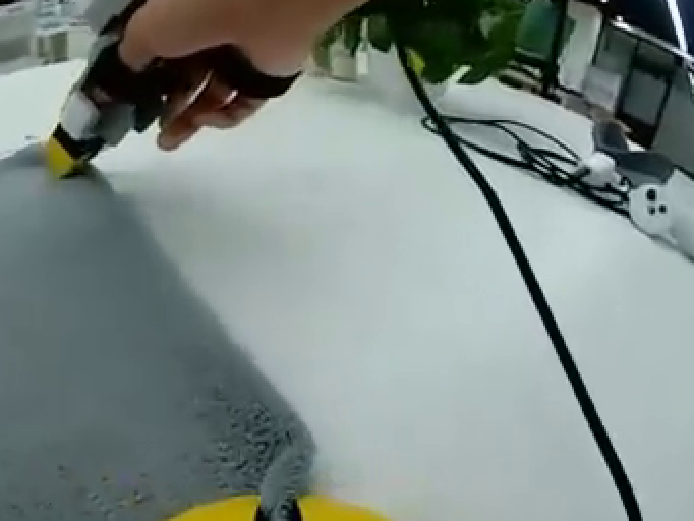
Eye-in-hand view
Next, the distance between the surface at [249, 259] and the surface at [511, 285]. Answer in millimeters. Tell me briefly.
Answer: Around 160mm, point to point.
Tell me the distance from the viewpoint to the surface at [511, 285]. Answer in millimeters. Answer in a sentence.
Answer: It's about 259mm away.
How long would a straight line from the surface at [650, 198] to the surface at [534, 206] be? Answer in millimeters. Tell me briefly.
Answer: Approximately 197mm.
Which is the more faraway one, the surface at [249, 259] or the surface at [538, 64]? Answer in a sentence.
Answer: I think the surface at [538, 64].
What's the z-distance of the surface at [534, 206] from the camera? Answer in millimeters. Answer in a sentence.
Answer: It's 394mm away.
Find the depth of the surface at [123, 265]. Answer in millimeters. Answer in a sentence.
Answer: It's 188mm away.
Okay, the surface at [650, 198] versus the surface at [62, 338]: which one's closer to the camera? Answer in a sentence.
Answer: The surface at [62, 338] sits closer.
